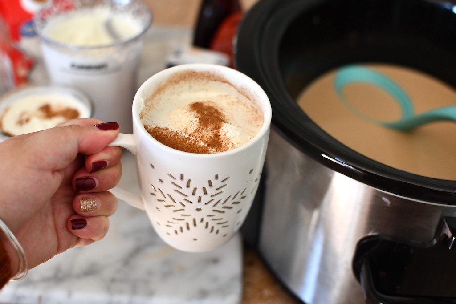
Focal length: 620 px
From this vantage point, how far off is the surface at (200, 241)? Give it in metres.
The camera is 0.433 m from the surface at (200, 241).
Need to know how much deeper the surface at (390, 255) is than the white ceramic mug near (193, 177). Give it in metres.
The gap is 0.068 m.
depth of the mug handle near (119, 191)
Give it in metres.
About 0.432 m.
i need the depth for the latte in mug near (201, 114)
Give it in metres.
That's 0.403 m.
